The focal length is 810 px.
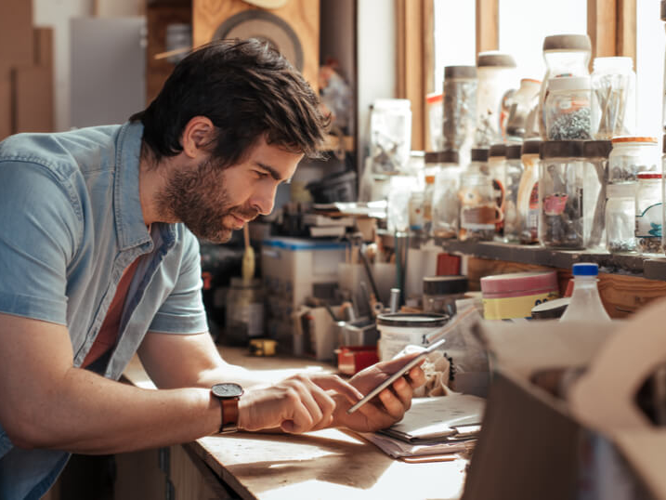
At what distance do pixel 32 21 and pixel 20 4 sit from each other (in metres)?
0.13

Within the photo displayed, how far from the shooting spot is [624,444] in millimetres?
511

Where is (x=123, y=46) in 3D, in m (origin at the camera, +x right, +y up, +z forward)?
(-1.26, 1.22, 4.88)

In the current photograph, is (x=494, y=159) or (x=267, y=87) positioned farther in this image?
(x=494, y=159)

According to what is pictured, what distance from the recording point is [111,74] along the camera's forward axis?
16.1ft

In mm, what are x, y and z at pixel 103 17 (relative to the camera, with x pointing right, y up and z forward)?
(-1446, 1467, 5131)

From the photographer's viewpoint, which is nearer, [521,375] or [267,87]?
[521,375]

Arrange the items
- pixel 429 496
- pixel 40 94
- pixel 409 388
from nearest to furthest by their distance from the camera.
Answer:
1. pixel 429 496
2. pixel 409 388
3. pixel 40 94

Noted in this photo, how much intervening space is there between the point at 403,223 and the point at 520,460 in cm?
183

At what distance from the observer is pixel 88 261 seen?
1341mm

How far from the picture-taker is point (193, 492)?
1525 mm

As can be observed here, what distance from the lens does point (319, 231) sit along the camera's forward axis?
2.62 meters

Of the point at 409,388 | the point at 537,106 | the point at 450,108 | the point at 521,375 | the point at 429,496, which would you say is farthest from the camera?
the point at 450,108

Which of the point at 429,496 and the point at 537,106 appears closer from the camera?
the point at 429,496

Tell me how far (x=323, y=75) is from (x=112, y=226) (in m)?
1.71

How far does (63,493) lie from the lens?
280cm

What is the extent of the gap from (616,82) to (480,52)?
782 mm

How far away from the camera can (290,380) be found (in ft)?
4.47

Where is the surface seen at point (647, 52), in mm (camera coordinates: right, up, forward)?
(724, 454, 1843)

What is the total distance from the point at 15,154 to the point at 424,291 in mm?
1121

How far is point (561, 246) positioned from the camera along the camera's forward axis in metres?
1.68

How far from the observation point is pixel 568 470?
62cm

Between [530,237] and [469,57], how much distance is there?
3.37 ft
